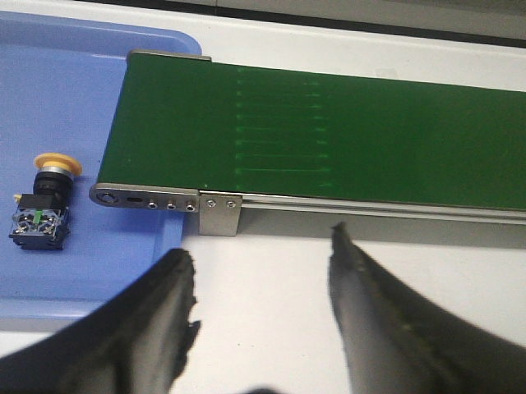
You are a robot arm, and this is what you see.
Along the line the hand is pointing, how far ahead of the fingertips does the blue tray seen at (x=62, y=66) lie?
35.8 cm
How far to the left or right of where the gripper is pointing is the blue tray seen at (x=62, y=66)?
20.9 cm to the left
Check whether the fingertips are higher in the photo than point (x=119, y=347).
yes
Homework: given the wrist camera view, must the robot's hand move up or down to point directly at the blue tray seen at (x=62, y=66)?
up
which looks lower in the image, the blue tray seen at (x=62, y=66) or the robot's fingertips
the robot's fingertips
